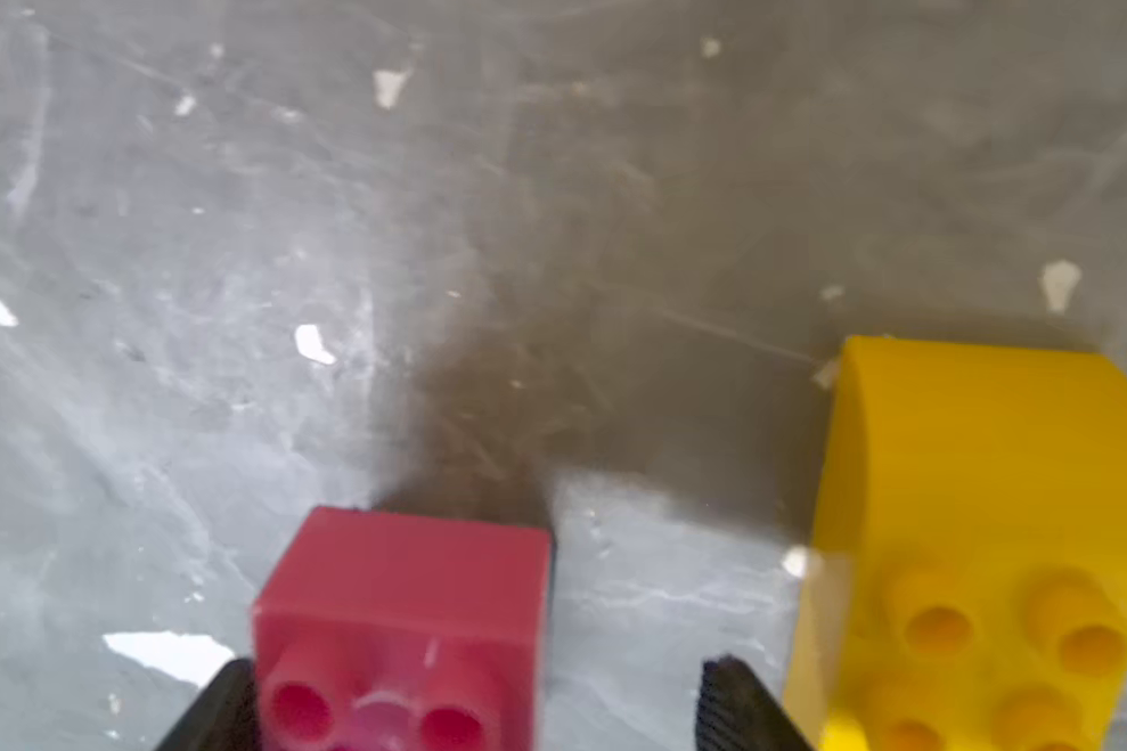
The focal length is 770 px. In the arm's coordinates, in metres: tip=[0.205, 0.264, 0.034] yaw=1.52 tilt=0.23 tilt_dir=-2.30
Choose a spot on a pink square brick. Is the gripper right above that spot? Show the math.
Pink square brick: pixel (402, 605)
Spot straight below the gripper: (475, 703)
Error right in the picture ≈ -0.009 m
Error up in the picture ≈ 0.014 m
Picture right, in the arm's axes = (cos(yaw), sin(yaw)) = (cos(1.52), sin(1.52)) = (0.051, 0.999)
Picture up, in the arm's axes = (-sin(yaw), cos(yaw)) = (-0.999, 0.051)
Move = error right × picture right + error up × picture up = -0.009 × (0.051, 0.999) + 0.014 × (-0.999, 0.051) = (-0.014, -0.008) m
Goal = tip + move = (0.205, 0.264) + (-0.014, -0.008) = (0.191, 0.256) m
Length of the move = √((-0.014)² + (-0.008)²) = 0.016 m
Lined up (within 0.02 m)? 0.016 < 0.02, so yes
